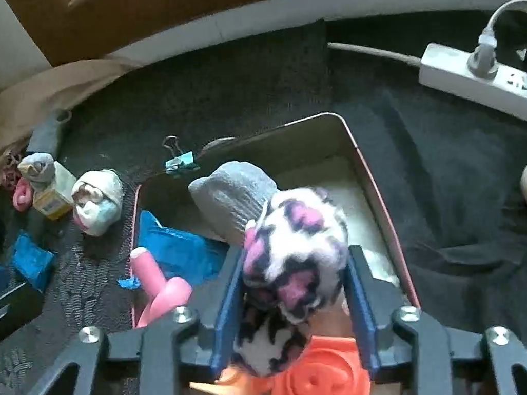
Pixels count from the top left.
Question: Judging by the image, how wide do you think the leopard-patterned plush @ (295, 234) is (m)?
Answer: 0.034

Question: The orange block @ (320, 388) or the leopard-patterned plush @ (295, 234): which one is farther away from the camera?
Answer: orange block

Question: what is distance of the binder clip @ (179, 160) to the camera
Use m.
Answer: 0.237

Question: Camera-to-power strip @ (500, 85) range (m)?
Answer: 0.253

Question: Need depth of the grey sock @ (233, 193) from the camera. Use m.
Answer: 0.201

